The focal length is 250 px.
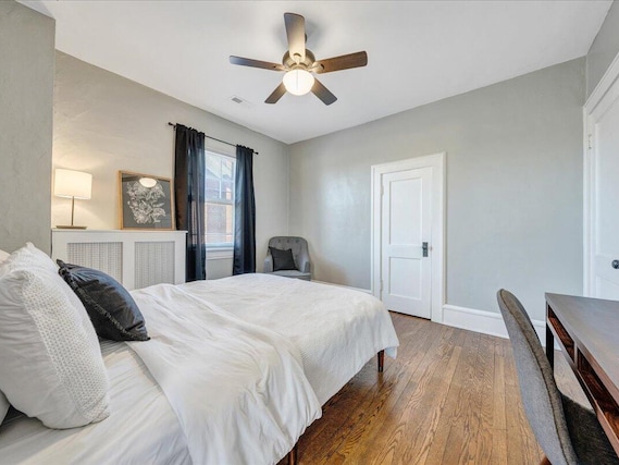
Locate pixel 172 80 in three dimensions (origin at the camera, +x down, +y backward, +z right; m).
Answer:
(-1.64, -2.66, -1.48)

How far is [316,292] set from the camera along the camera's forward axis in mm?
2145

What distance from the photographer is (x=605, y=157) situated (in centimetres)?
201

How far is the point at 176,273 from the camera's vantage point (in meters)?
2.84

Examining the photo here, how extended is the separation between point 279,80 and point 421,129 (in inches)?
74.5

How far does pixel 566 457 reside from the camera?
682 mm

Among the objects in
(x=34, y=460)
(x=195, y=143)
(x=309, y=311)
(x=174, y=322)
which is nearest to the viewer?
(x=34, y=460)

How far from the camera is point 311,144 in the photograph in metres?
4.40

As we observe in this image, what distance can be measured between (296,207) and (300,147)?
1073mm

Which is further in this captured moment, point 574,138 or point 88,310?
point 574,138

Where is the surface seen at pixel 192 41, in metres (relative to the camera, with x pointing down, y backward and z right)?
(-1.64, -2.13, -1.02)

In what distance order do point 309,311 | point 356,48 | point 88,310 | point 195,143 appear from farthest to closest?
point 195,143 > point 356,48 > point 309,311 > point 88,310

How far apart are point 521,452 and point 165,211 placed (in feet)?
11.6

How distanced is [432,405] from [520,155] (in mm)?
2585

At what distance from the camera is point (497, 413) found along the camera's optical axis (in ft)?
5.30

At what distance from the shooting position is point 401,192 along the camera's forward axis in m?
3.48

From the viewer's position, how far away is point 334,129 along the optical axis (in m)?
4.02

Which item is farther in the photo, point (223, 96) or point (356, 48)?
point (223, 96)

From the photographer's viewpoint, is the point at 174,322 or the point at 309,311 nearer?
the point at 174,322

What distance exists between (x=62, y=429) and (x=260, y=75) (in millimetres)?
2875

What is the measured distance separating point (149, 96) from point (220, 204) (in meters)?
1.51

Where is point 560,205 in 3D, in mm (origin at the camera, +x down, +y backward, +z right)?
(-262, -2508, 2384)

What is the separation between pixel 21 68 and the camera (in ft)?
4.75
